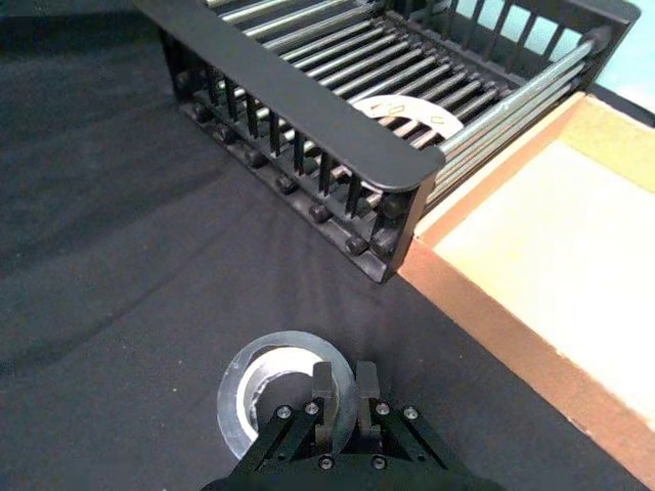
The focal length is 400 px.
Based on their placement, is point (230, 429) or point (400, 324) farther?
point (400, 324)

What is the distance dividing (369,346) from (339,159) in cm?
9.9

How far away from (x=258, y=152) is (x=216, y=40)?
0.244 ft

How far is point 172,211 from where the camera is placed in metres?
0.255

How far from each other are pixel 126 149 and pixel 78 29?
0.610 feet

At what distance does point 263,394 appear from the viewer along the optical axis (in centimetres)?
19.0

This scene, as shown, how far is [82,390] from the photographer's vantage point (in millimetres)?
189

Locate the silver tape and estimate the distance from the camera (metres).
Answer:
[277,393], 0.191 metres

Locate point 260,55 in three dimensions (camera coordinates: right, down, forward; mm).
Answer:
(-36, -102, 209)

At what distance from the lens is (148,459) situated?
0.569 feet

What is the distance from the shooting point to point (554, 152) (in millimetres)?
310

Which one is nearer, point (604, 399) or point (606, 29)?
point (604, 399)

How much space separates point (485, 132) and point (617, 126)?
5.75 inches

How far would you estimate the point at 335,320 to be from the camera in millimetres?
218

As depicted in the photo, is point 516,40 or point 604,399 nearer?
point 604,399

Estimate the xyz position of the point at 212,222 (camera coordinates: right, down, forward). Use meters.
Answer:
(-0.073, -0.018, 0.252)

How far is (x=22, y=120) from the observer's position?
296mm

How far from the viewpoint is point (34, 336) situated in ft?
0.663
